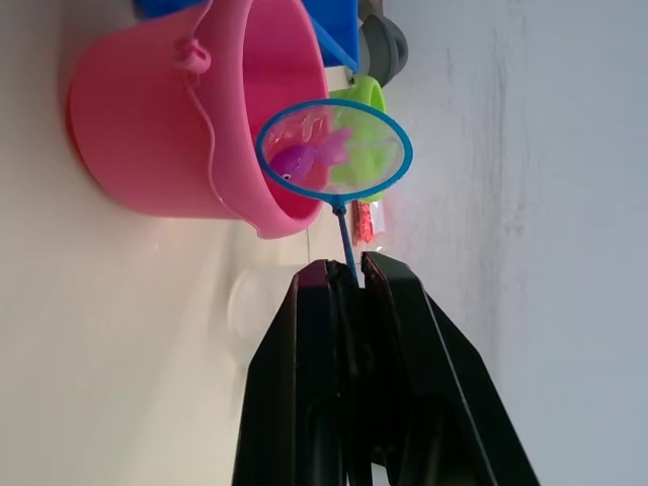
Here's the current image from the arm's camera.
In this picture, how far from the camera is pixel (50, 149) (millimetres)? Number only. 167
How much more distant from the viewpoint is pixel (482, 185) than pixel (395, 170) (millimetres)? Number only. 605
Taking depth into account, what's the distance between pixel (482, 185) and pixel (504, 198) (millimetres)? Number only. 50
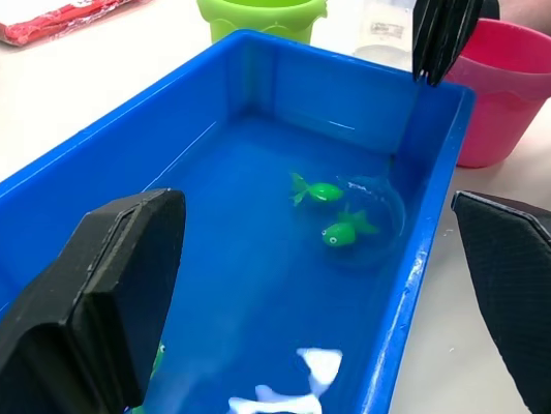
In this picture, how far from the camera is pixel (258, 85) (millimetres)? Number only. 319
How much more distant from the viewpoint is pixel (191, 94) than pixel (450, 180) (millimetres)? Number only. 74
Taking depth into account, what's the distance between pixel (525, 183) and pixel (258, 85) (millimetres)? Number only. 229
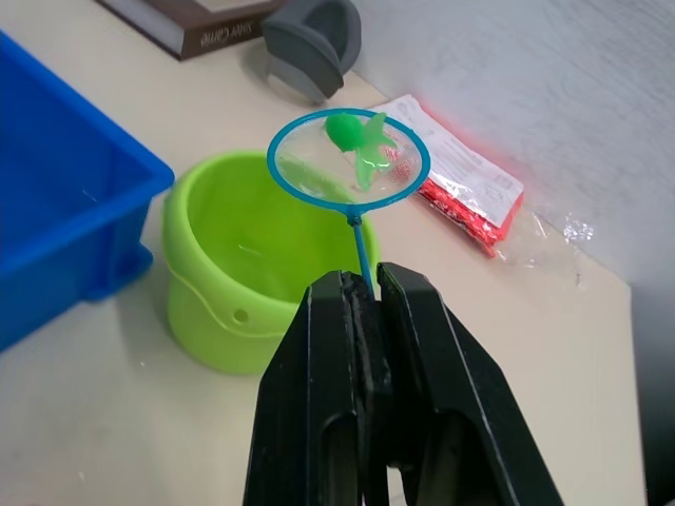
In this picture, how far from the camera is the green fish located at (357, 140) (millimetres)? Number only. 201
How much more distant from the viewpoint is pixel (303, 51) than pixel (332, 309) (millimetres)? Number only. 375
Taking depth into account, what's the distance between pixel (428, 322) and the green bucket located at (237, 259) (millimetres)? Number only. 222
